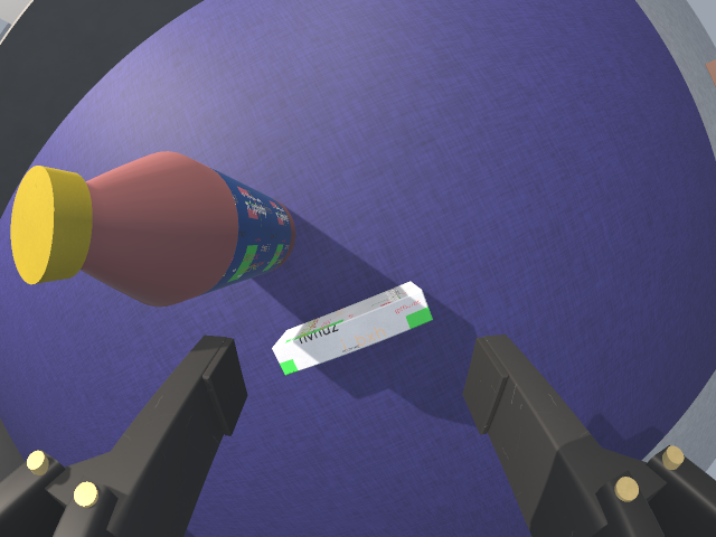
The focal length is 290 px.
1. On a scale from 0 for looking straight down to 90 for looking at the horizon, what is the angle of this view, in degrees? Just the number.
5
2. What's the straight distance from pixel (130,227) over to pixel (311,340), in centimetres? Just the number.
14.1
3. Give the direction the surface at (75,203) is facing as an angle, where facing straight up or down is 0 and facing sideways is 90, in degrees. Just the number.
90
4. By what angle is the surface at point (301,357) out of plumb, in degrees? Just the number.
90
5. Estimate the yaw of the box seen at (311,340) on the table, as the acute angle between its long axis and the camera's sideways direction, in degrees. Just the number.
22
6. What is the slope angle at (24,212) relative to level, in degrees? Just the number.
0
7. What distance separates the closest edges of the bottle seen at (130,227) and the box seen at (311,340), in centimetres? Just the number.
4.9
